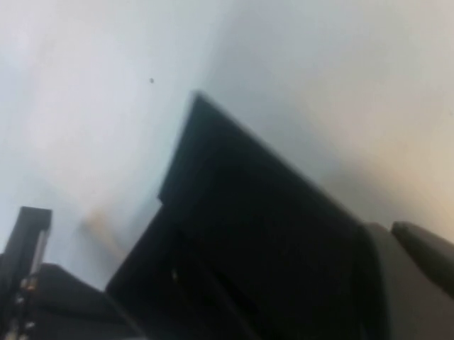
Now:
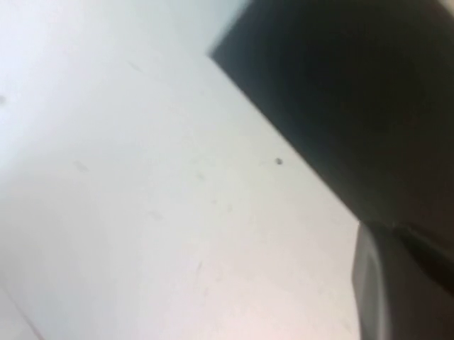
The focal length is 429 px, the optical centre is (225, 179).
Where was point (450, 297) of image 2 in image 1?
on the gripper
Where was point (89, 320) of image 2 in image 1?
out of view
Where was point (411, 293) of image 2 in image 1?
on the gripper
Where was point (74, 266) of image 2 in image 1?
out of view
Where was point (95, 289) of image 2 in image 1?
out of view
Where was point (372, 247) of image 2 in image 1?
on the gripper
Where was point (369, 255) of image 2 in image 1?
on the gripper
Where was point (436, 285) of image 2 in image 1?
on the gripper
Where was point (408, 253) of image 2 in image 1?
on the gripper
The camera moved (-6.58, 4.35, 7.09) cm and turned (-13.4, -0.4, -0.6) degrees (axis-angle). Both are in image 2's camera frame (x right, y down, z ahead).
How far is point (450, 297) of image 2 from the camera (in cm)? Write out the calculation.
Match in image 1: it moves with the camera, so can't triangulate
Depth ≈ 7.3 cm
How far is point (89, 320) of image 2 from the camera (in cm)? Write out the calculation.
Match in image 1: out of view, so can't triangulate
Depth ≈ 30.6 cm
